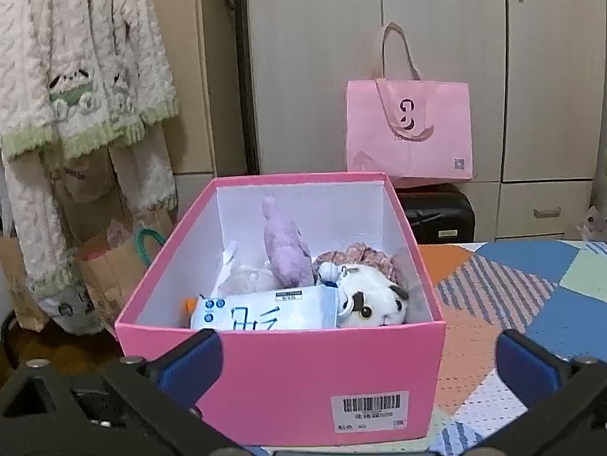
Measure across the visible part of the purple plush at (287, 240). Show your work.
Physical size ≈ 3.4 cm
Edges: (265, 246), (301, 238)
Size in the image = √((301 − 265)² + (246 − 238)²) = 37 px
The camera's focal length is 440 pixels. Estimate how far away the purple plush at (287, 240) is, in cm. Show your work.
Distance from the camera = focal length × physical size ÷ size in the image = 440 × 3.4 ÷ 37 = 40.4 cm
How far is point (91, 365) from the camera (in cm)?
120.6
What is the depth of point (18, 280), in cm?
108.1
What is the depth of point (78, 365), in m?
1.191
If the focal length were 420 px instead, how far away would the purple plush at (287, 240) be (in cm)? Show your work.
Distance from the camera = focal length × physical size ÷ size in the image = 420 × 3.4 ÷ 37 = 38.6 cm
